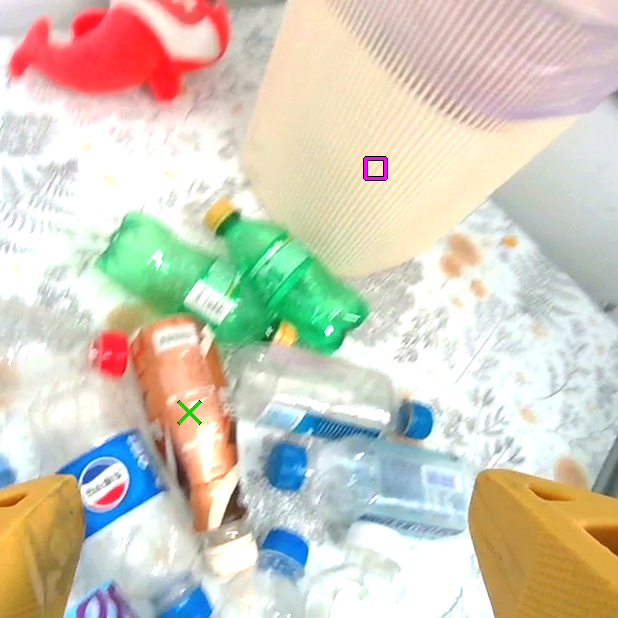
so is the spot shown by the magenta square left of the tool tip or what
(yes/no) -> No
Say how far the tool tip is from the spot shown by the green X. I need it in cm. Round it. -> 23 centimetres
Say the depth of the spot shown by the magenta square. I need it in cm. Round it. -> 39 centimetres
